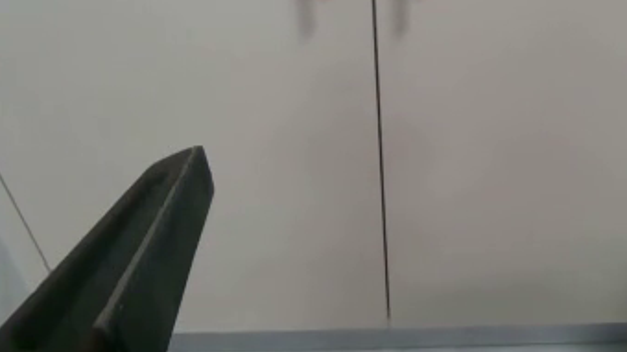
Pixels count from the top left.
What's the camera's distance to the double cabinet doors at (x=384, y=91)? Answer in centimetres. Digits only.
57.7

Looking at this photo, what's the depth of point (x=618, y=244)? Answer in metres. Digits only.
0.664

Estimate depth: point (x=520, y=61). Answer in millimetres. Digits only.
544

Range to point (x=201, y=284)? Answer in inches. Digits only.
29.6

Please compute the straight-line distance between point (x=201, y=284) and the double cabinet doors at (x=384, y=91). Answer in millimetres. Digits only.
345

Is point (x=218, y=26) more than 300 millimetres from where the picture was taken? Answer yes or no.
yes

